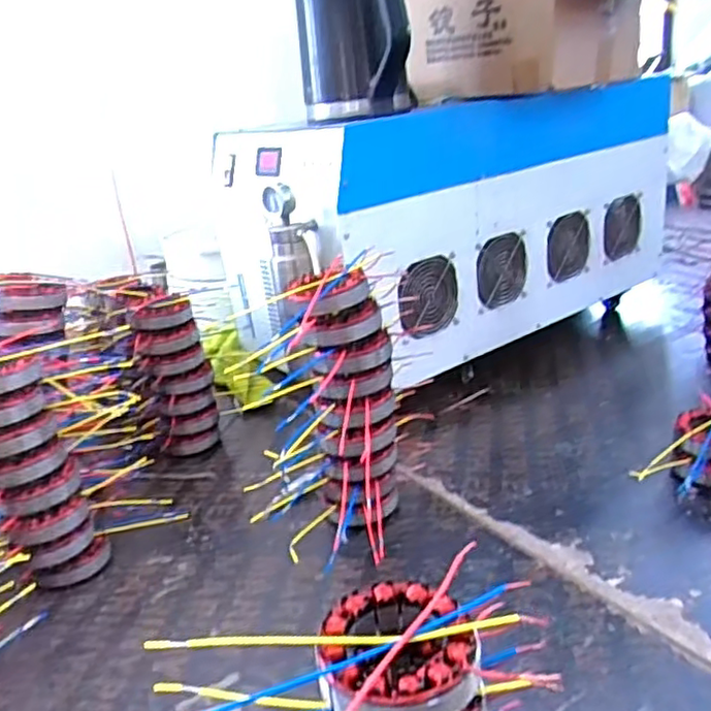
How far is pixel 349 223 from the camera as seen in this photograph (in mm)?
887

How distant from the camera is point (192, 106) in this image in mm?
1755

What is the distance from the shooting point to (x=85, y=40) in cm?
171.4

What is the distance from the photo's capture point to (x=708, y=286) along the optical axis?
108.3 cm

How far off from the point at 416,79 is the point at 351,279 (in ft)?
1.785

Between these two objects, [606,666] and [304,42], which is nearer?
[606,666]

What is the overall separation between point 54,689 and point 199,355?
1.479 ft

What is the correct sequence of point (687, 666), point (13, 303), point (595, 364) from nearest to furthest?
1. point (687, 666)
2. point (13, 303)
3. point (595, 364)

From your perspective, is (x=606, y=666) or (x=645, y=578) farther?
(x=645, y=578)

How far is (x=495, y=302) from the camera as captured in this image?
107.7 cm

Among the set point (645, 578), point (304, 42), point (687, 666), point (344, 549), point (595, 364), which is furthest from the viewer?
point (595, 364)

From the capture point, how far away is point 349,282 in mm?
687

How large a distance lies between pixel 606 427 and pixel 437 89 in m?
0.573

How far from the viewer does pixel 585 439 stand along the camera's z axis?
0.909 m

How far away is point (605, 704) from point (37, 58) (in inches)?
71.96

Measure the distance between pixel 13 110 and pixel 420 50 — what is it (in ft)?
3.822

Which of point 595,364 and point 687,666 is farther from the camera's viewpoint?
point 595,364

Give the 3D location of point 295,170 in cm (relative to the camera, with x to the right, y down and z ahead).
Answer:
(-8.2, -25.3, 94.3)

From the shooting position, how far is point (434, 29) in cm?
103.4

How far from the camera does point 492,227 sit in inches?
40.90

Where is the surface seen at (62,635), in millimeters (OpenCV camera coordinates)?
(-287, 274, 677)

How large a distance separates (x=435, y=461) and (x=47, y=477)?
0.453 m

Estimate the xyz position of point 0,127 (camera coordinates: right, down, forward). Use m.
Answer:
(-0.887, -0.570, 1.726)
